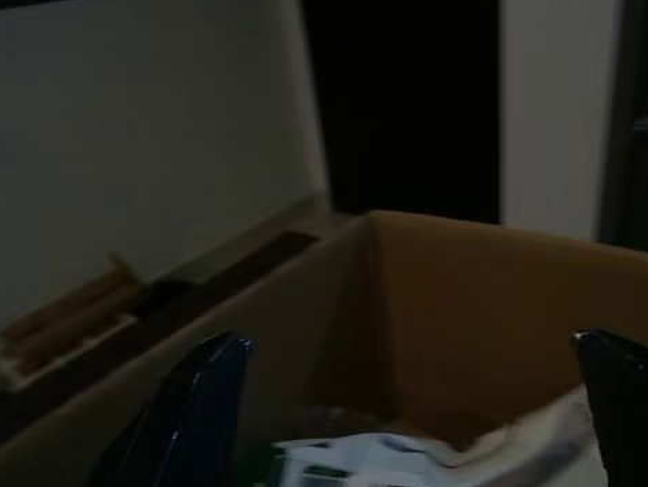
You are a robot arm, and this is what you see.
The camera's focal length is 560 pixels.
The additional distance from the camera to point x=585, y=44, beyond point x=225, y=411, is 68 cm.
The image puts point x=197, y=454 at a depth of 8 cm.
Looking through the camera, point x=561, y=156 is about 83 cm away.
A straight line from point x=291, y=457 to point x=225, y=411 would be 20 cm long.
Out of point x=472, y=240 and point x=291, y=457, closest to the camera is point x=291, y=457.
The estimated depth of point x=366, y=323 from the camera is 39 cm.
